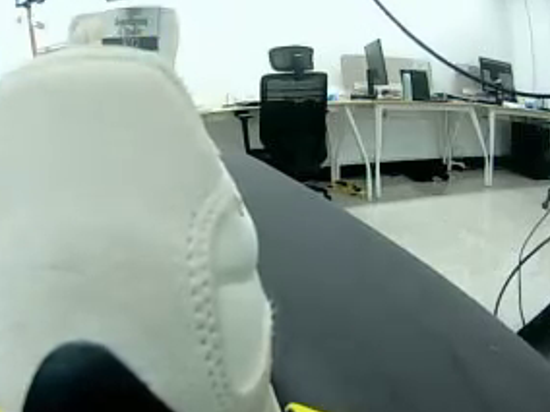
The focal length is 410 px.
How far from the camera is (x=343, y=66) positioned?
11.817 feet

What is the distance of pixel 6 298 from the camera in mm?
62

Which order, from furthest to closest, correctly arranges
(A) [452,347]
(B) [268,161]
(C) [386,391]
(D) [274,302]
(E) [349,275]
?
(B) [268,161], (E) [349,275], (D) [274,302], (A) [452,347], (C) [386,391]

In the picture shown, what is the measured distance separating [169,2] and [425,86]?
7.409ft

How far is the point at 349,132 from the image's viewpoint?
363.5 cm

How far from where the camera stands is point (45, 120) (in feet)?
0.199

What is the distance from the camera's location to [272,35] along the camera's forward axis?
3310mm

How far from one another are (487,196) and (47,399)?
384.1 centimetres

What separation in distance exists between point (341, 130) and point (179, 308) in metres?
3.653

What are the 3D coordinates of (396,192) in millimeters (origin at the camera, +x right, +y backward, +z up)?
(1041, -3384, 139)

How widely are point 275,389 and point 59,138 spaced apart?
0.414 feet

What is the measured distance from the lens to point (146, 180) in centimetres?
6.7

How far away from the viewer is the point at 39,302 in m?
0.062

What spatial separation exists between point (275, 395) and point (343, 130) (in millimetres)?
3597

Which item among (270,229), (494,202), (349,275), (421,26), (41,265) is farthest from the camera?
(421,26)

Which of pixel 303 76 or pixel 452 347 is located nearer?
pixel 452 347

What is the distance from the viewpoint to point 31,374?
6.0 cm

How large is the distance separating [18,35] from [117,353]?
3.568 metres

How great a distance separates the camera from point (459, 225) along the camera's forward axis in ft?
8.598

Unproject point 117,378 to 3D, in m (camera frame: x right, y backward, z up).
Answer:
(-0.026, -0.061, -0.029)

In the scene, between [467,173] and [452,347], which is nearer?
[452,347]

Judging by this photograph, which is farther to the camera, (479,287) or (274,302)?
(479,287)

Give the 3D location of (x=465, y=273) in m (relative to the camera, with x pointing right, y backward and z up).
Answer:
(1.016, -1.947, -0.296)
